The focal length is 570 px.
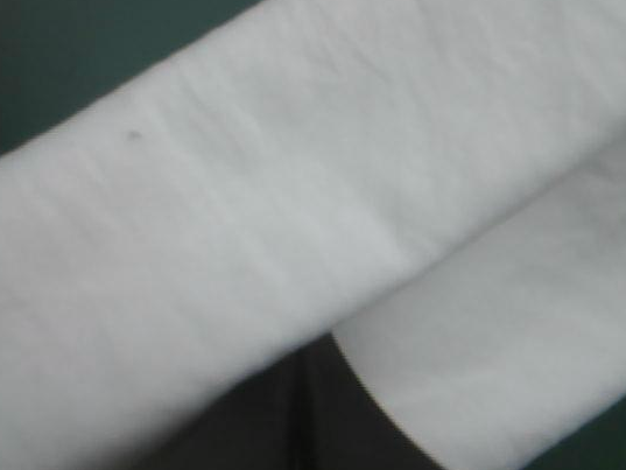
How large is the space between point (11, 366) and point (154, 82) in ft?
0.17

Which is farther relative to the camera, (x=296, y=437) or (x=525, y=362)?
(x=525, y=362)

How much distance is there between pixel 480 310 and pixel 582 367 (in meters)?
0.03

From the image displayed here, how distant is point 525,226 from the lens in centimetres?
13.9

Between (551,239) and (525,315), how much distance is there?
1.9 cm

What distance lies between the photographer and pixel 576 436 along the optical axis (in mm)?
146

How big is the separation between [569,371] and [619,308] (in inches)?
0.79

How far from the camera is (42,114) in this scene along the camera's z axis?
11.5 centimetres

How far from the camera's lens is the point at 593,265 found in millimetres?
143

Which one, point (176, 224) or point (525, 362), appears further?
point (525, 362)

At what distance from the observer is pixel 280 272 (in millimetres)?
94

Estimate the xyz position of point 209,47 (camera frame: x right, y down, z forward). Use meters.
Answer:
(-0.017, -0.031, 0.095)

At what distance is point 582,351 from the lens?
14.3 cm

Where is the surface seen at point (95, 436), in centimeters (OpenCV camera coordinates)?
(-3.5, 3.2, 9.2)

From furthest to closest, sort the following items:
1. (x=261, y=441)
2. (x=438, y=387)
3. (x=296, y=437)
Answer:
1. (x=438, y=387)
2. (x=296, y=437)
3. (x=261, y=441)

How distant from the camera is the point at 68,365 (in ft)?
0.30

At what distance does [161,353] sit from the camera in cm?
9.2

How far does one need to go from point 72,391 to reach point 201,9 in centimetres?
8.0

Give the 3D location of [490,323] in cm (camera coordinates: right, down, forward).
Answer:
(4.1, 2.1, 13.7)

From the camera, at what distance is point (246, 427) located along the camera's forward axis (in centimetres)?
8.0

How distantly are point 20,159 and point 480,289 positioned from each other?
0.10 metres

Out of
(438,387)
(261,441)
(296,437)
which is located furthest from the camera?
(438,387)

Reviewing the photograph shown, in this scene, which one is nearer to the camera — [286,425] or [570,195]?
[286,425]
